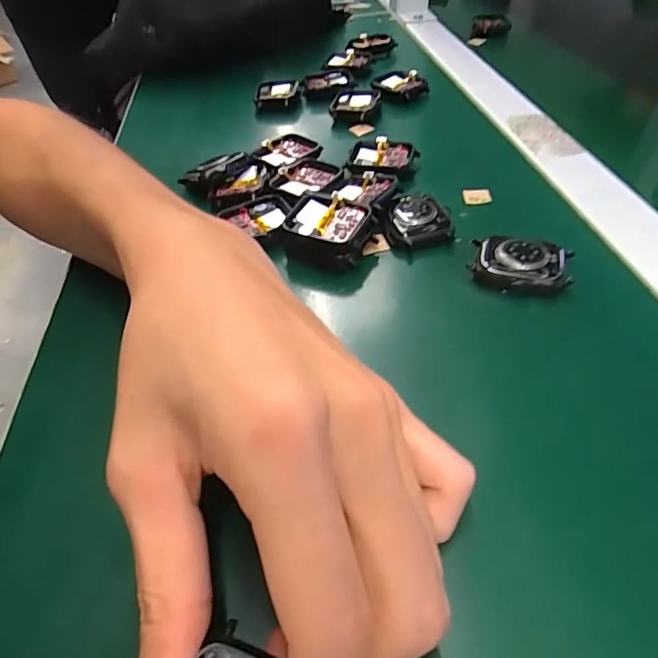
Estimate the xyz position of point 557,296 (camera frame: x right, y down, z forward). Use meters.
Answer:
(0.111, -0.016, 0.228)

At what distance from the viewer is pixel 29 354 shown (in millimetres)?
1292

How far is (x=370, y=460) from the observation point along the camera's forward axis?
0.381ft

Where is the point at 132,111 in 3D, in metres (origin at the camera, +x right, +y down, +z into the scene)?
(-0.193, -0.213, 0.464)

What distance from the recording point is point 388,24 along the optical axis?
0.56 meters

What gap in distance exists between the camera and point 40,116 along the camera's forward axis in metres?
0.27

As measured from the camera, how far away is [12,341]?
132.4cm

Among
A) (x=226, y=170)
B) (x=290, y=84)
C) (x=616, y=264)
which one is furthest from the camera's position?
(x=290, y=84)

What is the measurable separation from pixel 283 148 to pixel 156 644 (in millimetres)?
308

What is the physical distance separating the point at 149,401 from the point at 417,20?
22.76 inches

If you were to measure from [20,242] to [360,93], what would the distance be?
1670 mm

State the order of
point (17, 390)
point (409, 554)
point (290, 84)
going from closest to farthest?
point (409, 554) < point (290, 84) < point (17, 390)

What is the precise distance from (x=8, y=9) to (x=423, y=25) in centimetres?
79.5

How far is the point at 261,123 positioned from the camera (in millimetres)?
404

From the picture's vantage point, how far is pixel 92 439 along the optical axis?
0.19 m

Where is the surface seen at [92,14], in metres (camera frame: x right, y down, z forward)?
(-0.389, -0.519, 0.779)

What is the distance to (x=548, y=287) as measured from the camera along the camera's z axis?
0.23m

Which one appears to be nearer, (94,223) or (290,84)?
(94,223)

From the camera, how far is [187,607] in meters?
0.12

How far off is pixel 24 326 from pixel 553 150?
58.21 inches

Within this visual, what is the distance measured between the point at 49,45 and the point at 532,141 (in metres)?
0.93

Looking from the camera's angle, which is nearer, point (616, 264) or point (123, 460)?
point (123, 460)

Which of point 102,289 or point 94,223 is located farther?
point 102,289
